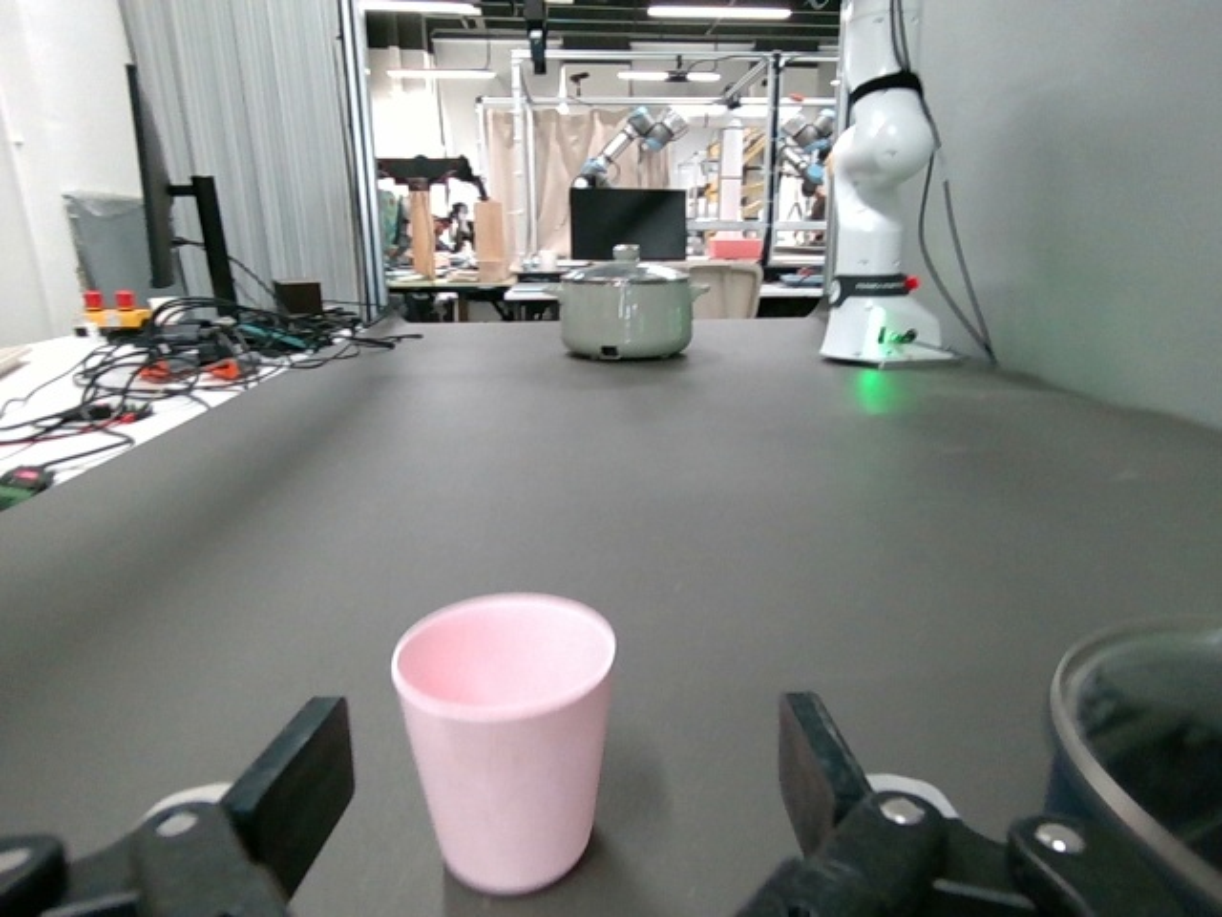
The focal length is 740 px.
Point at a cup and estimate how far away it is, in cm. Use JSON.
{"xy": [503, 677], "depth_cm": 28.8}
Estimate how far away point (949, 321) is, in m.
1.279
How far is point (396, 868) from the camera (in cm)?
26.8
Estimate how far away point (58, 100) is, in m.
2.275
